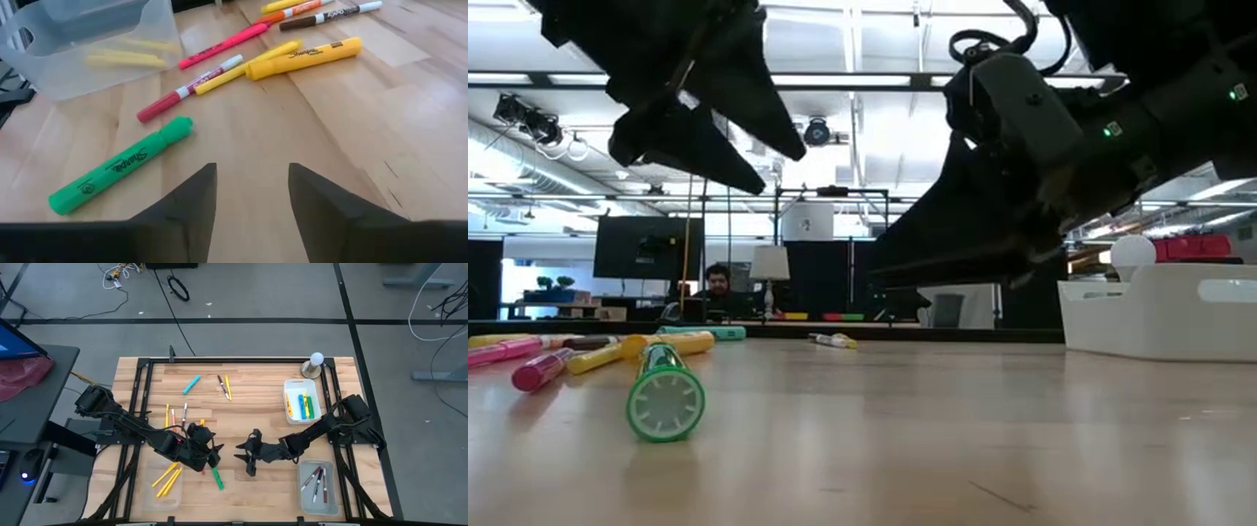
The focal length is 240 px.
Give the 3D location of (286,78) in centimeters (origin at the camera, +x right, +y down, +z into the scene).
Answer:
(5.6, -5.6, 24.6)

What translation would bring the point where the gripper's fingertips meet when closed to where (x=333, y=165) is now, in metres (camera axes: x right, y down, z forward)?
(0.062, 0.005, 0.059)

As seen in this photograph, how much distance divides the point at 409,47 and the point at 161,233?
1.000ft

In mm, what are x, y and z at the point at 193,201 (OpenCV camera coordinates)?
(-11, 20, 67)

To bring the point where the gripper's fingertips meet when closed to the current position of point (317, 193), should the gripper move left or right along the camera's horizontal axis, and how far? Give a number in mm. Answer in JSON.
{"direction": "right", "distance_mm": 18}

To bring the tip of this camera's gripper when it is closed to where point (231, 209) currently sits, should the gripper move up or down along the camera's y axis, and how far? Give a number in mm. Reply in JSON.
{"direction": "down", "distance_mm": 33}

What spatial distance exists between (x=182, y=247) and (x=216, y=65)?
258mm

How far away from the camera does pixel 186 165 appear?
0.19m

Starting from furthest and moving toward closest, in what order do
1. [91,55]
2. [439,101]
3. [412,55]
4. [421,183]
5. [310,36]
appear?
[310,36] → [91,55] → [412,55] → [439,101] → [421,183]

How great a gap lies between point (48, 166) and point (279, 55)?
0.846 ft

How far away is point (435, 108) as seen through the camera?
0.19m

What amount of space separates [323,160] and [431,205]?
6.6 centimetres

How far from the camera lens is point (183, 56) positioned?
0.31 metres

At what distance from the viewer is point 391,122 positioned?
0.606ft

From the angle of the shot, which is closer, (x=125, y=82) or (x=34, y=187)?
(x=34, y=187)

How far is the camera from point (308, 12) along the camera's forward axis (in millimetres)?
340

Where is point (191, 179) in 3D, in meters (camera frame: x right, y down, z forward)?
(-0.014, 0.017, 0.084)

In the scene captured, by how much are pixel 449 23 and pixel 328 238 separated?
32.3cm

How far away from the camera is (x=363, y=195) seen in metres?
0.15

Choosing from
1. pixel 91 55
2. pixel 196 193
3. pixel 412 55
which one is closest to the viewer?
pixel 196 193

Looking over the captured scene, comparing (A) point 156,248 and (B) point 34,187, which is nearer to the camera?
(A) point 156,248

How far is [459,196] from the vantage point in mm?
140

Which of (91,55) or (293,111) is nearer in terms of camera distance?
(293,111)

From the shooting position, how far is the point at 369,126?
18.6 centimetres

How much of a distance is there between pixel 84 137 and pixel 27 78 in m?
0.11

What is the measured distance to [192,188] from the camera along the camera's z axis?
3.02 inches

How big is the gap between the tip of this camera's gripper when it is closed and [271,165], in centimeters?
7.1
